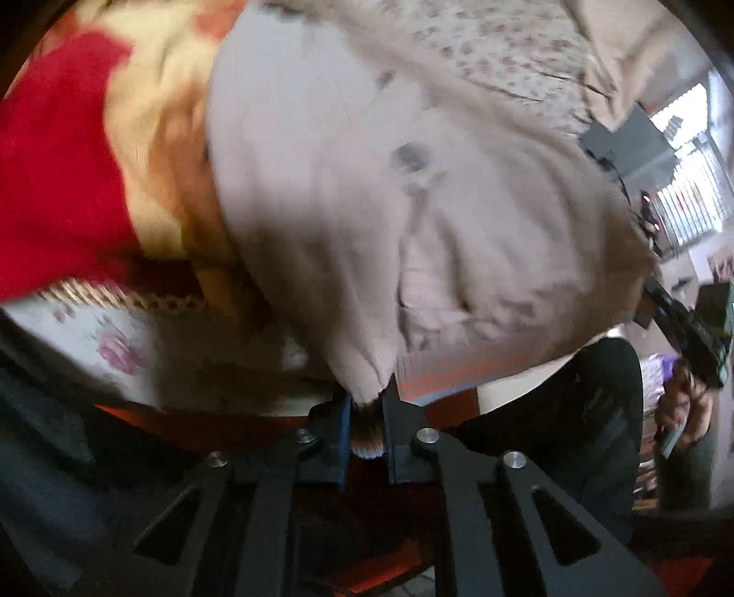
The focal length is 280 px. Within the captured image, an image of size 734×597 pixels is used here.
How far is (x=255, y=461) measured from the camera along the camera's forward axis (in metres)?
0.06

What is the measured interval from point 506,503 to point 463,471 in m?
0.01

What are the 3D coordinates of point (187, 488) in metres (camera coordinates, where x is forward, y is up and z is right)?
(0.047, -0.043, -0.043)

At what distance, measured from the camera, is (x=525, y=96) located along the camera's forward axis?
49.4 centimetres

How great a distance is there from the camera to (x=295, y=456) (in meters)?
0.06

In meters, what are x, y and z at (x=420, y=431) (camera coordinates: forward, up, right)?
(0.073, -0.035, 0.015)

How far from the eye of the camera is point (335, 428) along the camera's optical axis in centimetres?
7.7

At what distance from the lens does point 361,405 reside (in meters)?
0.09

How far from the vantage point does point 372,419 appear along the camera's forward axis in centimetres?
9.4

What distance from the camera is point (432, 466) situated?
0.06 meters

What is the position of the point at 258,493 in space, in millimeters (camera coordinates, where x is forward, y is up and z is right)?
(49, -41, -24)

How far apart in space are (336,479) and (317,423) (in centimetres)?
2.3

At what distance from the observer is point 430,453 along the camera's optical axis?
0.07 meters

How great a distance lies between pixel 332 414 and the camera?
8.3cm
